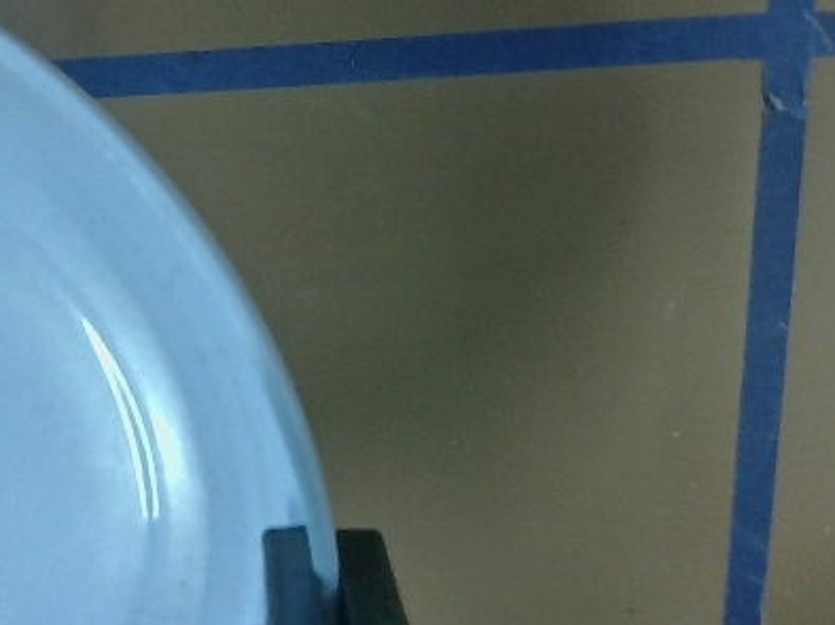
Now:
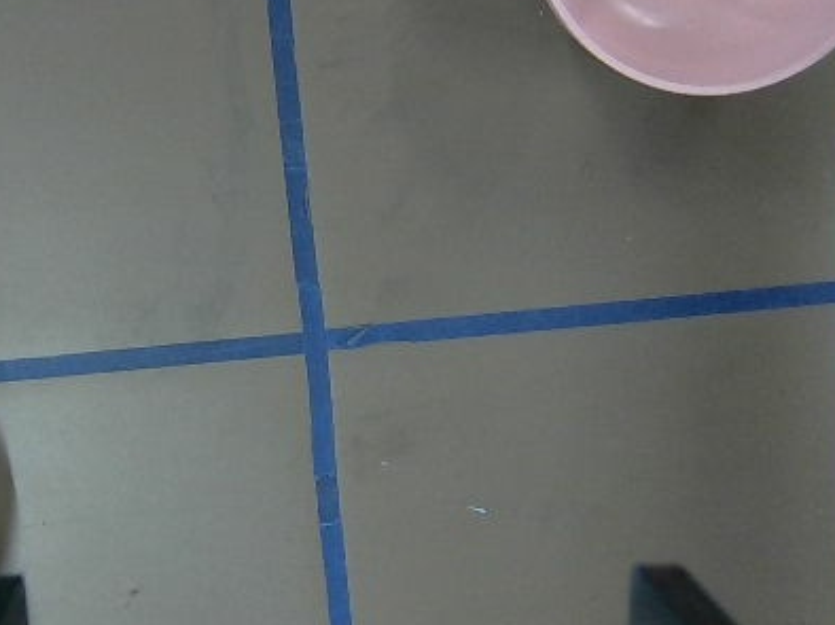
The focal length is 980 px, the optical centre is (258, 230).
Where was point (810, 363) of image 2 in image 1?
[675, 172]
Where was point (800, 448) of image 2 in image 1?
[643, 325]
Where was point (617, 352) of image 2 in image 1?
[313, 137]
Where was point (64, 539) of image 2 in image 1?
out of view
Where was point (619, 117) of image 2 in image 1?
out of view
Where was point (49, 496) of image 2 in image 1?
out of view
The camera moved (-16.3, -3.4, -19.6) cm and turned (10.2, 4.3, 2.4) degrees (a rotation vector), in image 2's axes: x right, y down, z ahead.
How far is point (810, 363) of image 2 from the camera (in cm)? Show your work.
Same point in image 1: (675, 172)
Lens distortion: small
Without the rotation = (675, 172) rotated by (-10.2, -4.3, -2.4) degrees = (593, 331)
Parallax in x = 593 - 810 = -217 px
Pixels from centre = 593 - 258 = 335 px
Depth = (focal length * move right - pixels from centre * move ahead) / parallax = (980 * (-16.3) - 335 * (-19.6)) / (-217) = (-15974 - (-6566)) / (-217) = -9408 / (-217) = 43.4 cm
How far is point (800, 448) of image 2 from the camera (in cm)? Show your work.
Same point in image 1: (643, 325)
Lens distortion: small
Without the rotation = (643, 325) rotated by (-10.2, -4.3, -2.4) degrees = (578, 486)
Parallax in x = 578 - 800 = -222 px
Pixels from centre = 578 - 258 = 320 px
Depth = (focal length * move right - pixels from centre * move ahead) / parallax = (980 * (-16.3) - 320 * (-19.6)) / (-222) = (-15974 - (-6272)) / (-222) = -9702 / (-222) = 43.7 cm
